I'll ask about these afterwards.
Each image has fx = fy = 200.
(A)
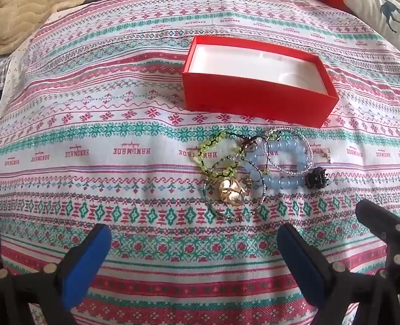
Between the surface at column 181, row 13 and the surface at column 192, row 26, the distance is 69 mm.
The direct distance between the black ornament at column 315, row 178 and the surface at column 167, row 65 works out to 251 mm.
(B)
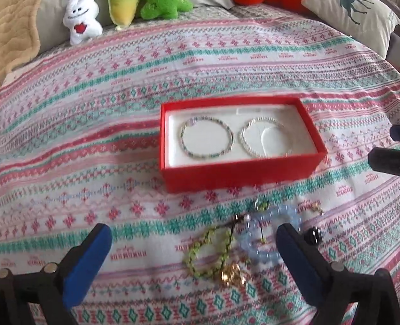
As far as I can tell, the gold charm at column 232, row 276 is 171 mm from the camera.
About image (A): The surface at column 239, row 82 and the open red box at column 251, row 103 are 33 mm apart.
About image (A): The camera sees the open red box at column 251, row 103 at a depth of 210 mm.
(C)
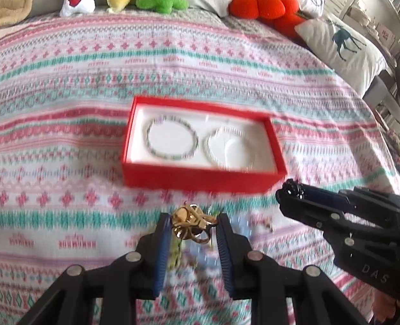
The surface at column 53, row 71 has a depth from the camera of 254 mm.
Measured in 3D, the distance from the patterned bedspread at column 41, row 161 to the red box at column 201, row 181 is 188 mm.
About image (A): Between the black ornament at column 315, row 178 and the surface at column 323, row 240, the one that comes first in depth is the surface at column 323, row 240.
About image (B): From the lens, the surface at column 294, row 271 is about 78 mm away.
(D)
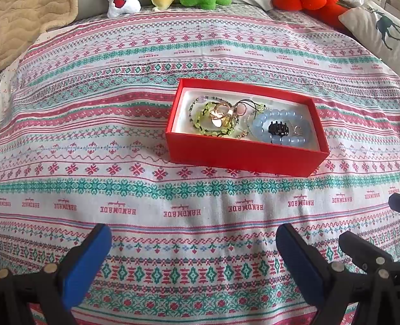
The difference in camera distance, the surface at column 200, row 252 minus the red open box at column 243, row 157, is -28 mm.
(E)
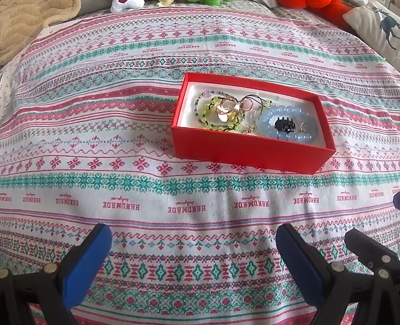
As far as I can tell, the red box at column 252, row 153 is 204 mm from the camera.
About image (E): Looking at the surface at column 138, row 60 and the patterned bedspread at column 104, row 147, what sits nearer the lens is the patterned bedspread at column 104, row 147.
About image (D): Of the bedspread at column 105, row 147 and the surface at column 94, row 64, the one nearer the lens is the bedspread at column 105, row 147.
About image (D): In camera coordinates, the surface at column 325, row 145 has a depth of 187 mm.
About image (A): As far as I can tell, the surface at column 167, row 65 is 268 mm from the camera.
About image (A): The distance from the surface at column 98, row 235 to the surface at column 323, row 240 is 187 mm.
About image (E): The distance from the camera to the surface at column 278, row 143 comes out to 183 mm.
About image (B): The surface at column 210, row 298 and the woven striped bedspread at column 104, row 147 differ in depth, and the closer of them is the surface at column 210, row 298.
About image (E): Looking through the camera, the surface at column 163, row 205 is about 201 mm away.
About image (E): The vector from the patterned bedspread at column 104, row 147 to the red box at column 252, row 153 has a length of 172 mm.
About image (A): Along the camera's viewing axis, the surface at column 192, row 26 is 320 mm out.
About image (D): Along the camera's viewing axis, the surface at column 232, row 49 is 343 mm out.
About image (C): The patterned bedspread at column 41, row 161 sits 174 mm from the camera.
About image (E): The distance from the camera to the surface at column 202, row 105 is 225 mm.
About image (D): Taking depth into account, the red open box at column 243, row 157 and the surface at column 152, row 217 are 116 mm apart.
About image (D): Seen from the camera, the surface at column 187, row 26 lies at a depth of 361 mm.
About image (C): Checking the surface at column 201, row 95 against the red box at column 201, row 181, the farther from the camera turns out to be the surface at column 201, row 95.
